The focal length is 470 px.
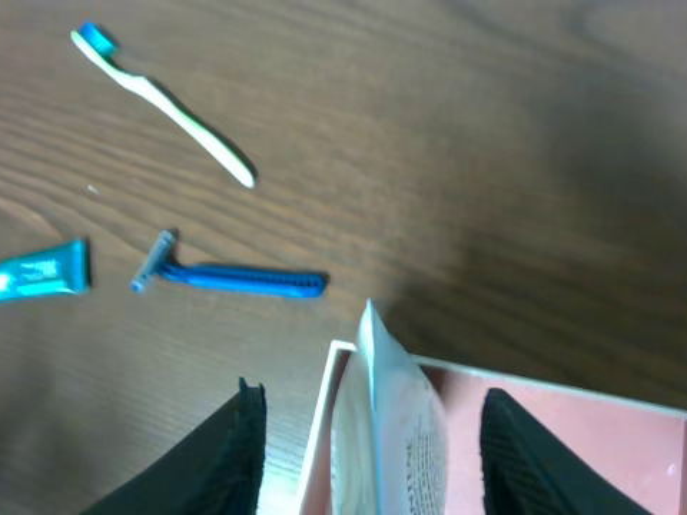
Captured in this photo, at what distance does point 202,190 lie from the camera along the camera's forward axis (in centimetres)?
32.2

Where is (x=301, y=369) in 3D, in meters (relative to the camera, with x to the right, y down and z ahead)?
(-0.025, 0.068, 0.285)

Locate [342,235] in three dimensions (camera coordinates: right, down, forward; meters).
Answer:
(0.000, -0.014, 0.301)

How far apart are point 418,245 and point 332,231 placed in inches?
2.21

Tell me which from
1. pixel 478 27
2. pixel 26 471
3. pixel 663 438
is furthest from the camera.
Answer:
pixel 478 27

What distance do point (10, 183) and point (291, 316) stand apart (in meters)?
0.229

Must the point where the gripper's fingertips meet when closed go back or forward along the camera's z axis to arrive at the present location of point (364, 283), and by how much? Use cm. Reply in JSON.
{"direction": "forward", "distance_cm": 19.7}

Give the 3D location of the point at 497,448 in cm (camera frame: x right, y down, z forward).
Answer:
(2.8, 3.4, 8.1)

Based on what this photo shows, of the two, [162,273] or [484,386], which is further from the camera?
[162,273]

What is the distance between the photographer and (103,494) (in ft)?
0.929

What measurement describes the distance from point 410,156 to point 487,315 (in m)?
0.115

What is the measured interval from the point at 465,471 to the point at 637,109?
0.839ft

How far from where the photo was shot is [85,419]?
29.5 centimetres

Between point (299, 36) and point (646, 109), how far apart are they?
0.246 m

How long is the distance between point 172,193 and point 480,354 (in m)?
0.228

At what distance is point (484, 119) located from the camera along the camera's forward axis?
0.307m

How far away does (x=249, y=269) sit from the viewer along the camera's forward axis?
0.304m

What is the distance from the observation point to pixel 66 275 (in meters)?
0.309

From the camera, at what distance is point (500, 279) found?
0.281 metres

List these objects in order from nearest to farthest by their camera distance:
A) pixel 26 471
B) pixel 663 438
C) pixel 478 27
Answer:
pixel 663 438
pixel 26 471
pixel 478 27

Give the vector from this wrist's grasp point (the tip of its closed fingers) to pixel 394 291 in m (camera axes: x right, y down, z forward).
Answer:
(0.026, -0.013, 0.194)

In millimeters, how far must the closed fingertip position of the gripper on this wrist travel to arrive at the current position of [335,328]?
193

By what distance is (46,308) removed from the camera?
1.037 feet

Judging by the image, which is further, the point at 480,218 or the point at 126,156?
the point at 126,156

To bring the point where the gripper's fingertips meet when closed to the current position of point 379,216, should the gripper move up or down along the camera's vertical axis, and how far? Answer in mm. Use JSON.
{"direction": "up", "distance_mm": 61}

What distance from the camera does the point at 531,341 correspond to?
0.885 ft
